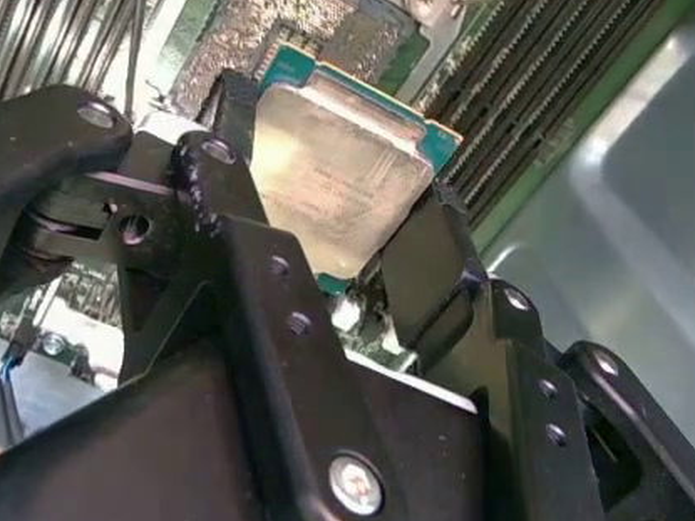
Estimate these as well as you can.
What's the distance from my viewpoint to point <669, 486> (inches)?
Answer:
4.0 in
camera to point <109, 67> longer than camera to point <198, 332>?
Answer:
yes
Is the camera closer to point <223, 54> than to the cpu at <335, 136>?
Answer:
no
